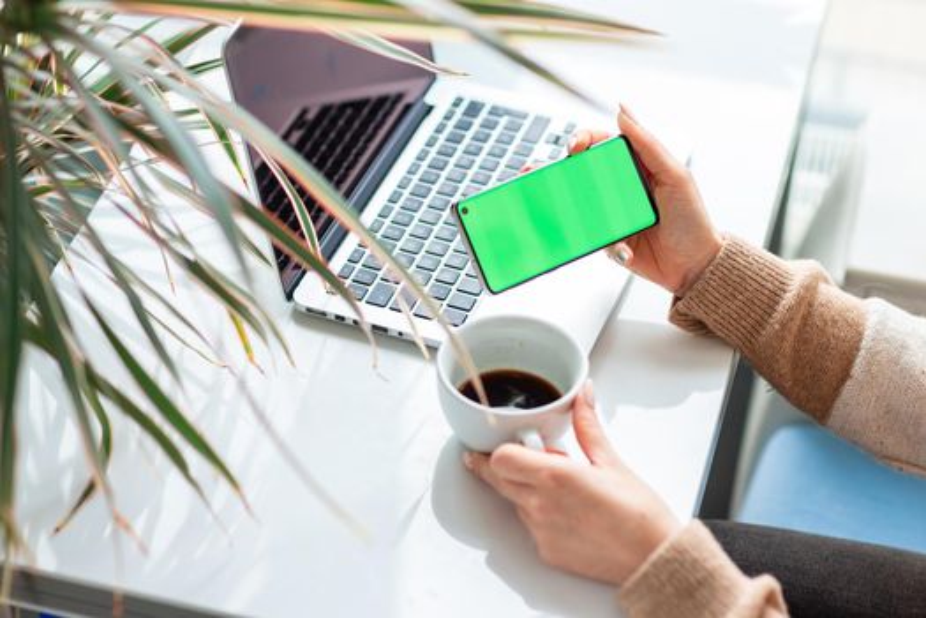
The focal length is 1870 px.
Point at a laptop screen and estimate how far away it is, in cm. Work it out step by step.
Position in the image: (325, 117)
Opposite edges: (311, 32), (336, 248)
Span in pixels = sqrt((336 - 311)^2 + (248 - 32)^2) = 217 px
Physical span: about 17.7 cm
Depth = focal length * physical span / span in pixels = 1870 * 17.7 / 217 = 152.5 cm
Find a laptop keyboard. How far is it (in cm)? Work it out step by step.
Position in the image: (431, 196)
Opposite edges: (378, 306), (514, 110)
Span in pixels = sqrt((514 - 378)^2 + (306 - 110)^2) = 239 px
Physical span: about 19.6 cm
Depth = focal length * physical span / span in pixels = 1870 * 19.6 / 239 = 153.4 cm
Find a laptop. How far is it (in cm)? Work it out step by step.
Position in the image: (404, 179)
Opposite edges: (231, 37), (595, 338)
Span in pixels = sqrt((595 - 231)^2 + (338 - 37)^2) = 472 px
Physical span: about 38.5 cm
Depth = focal length * physical span / span in pixels = 1870 * 38.5 / 472 = 152.5 cm
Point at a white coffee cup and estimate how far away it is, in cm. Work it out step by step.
Position in the image: (521, 355)
Opposite edges: (445, 415), (577, 345)
Span in pixels = sqrt((577 - 445)^2 + (415 - 345)^2) = 149 px
Physical span: about 10.8 cm
Depth = focal length * physical span / span in pixels = 1870 * 10.8 / 149 = 135.5 cm
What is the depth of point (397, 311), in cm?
144.7
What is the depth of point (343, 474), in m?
1.369
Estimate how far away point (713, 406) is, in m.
1.403
